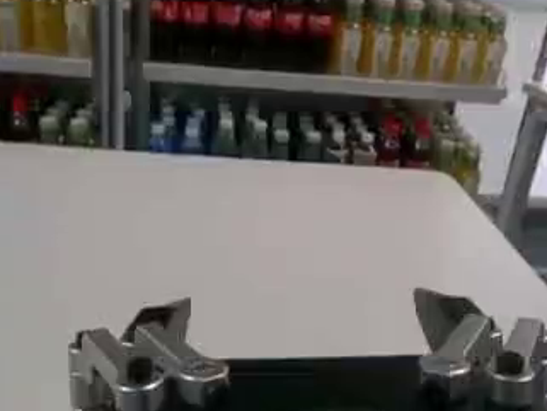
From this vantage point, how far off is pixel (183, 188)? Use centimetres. 56.4 centimetres
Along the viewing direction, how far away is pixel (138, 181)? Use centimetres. 57.0 centimetres
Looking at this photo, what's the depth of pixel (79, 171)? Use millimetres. 577 millimetres
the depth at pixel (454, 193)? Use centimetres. 62.4 centimetres
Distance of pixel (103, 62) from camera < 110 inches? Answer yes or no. yes
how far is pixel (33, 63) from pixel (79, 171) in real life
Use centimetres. 78.8 centimetres
